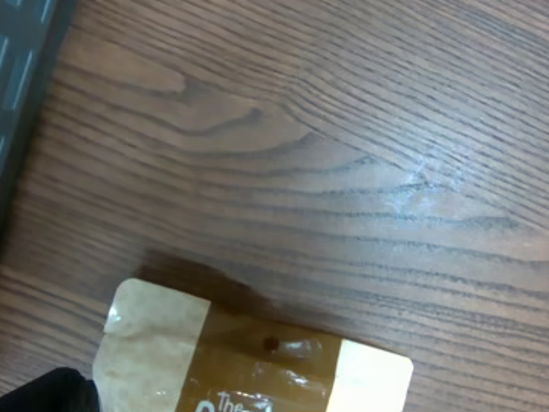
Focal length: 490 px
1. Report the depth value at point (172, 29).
249 mm
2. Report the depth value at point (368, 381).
244 mm
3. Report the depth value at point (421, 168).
249 mm
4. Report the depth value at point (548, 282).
250 mm
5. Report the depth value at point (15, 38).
189 mm
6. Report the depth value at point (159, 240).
256 mm
